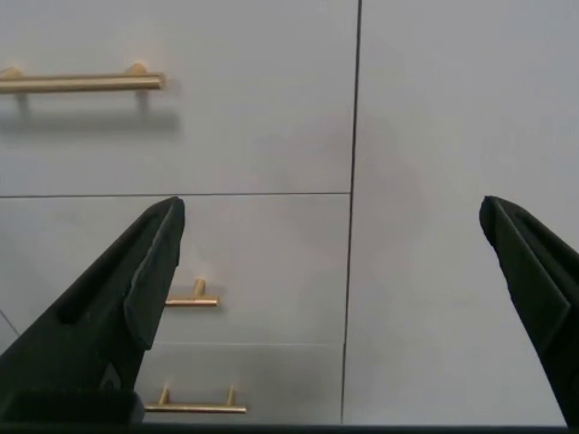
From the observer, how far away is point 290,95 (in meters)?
0.291

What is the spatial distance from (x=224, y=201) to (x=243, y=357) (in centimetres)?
26.4

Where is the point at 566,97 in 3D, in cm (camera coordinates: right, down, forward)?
(20.6, -9.0, 28.2)

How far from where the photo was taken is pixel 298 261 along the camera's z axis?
0.404 m

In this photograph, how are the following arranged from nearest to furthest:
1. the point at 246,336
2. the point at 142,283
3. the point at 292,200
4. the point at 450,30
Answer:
the point at 142,283 → the point at 450,30 → the point at 292,200 → the point at 246,336

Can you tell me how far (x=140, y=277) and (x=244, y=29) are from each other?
22.0 centimetres

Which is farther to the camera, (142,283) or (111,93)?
(111,93)

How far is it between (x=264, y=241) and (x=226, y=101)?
14.5 cm

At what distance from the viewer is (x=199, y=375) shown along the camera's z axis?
56.4 cm

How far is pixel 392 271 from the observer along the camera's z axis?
0.412m

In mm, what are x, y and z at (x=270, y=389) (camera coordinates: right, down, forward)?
(-27, 258, 587)

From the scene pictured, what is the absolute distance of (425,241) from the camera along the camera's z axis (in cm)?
38.2

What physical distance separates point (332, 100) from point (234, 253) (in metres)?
0.185

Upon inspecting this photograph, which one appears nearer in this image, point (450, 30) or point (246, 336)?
point (450, 30)

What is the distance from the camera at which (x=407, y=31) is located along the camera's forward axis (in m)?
0.259

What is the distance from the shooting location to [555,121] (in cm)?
29.5

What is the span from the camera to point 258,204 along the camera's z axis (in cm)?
35.7

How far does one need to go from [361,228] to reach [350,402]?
0.374m

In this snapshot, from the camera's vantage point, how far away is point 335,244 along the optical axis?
387mm

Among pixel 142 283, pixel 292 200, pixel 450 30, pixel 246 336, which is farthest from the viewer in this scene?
pixel 246 336

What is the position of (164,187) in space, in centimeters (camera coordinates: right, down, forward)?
(-10.8, -2.6, 34.7)

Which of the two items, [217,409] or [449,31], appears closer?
[449,31]

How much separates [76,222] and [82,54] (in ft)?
0.540
